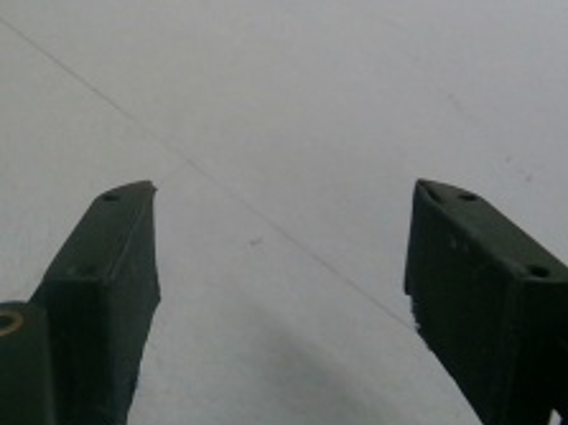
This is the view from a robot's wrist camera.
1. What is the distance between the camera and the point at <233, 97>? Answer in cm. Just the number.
19.1
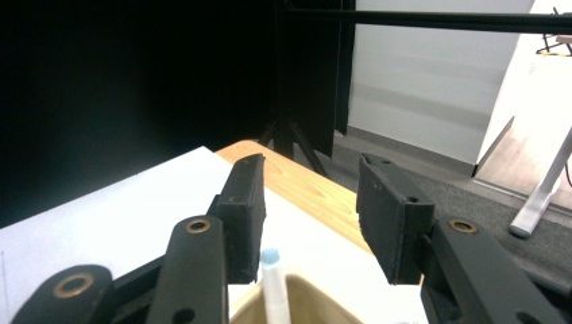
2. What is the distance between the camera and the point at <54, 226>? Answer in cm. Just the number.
37.5
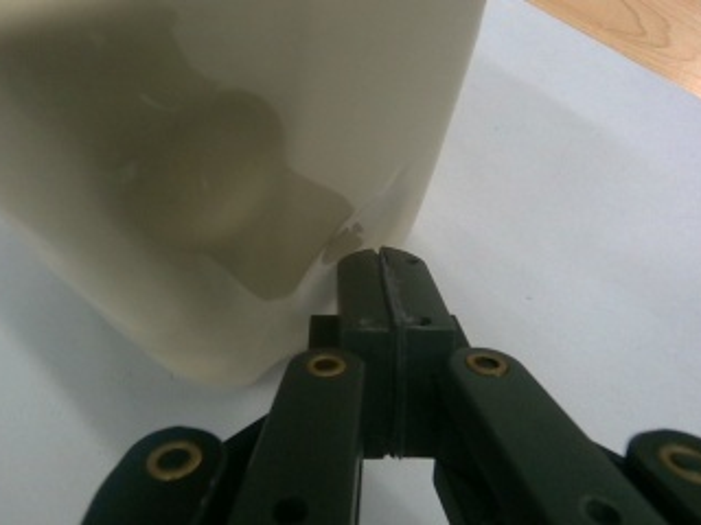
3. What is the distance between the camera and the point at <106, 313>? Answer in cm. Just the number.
11.9
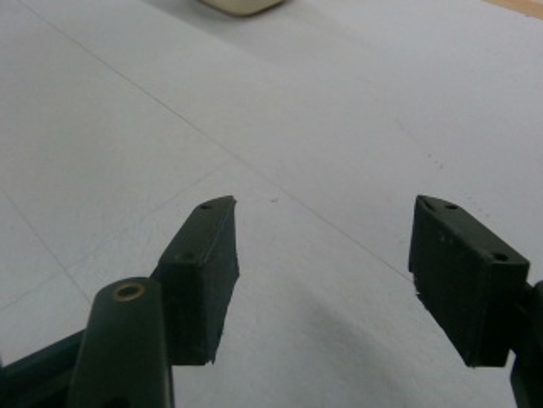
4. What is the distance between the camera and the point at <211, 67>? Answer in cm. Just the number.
24.8
